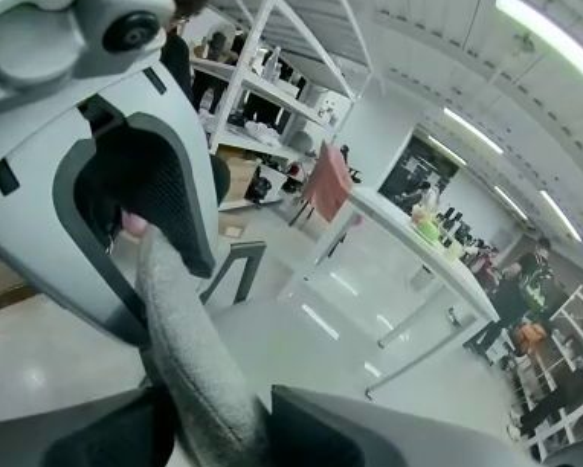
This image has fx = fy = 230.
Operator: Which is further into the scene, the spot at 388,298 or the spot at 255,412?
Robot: The spot at 388,298
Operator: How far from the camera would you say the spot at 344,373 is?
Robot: Roughly 46.8 inches
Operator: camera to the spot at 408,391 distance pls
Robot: Roughly 52.8 inches
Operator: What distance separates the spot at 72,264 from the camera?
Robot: Roughly 2.1 inches
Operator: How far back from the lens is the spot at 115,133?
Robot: Roughly 3.3 inches
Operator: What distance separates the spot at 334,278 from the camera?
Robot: Roughly 79.7 inches
